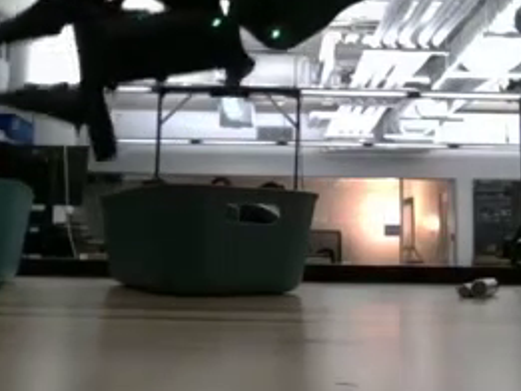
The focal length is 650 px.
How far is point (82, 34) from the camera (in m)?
0.535
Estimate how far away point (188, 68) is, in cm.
56.2
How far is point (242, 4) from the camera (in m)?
0.522
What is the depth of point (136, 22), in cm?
53.6
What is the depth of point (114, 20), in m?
0.535
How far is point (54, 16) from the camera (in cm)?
49.5
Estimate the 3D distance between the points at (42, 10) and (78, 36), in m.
0.034
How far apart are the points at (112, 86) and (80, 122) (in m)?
0.041
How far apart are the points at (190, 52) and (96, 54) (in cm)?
7.8
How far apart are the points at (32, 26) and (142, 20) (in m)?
0.087
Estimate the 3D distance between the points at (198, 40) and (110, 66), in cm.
7.6
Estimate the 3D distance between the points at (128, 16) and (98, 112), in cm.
8.9
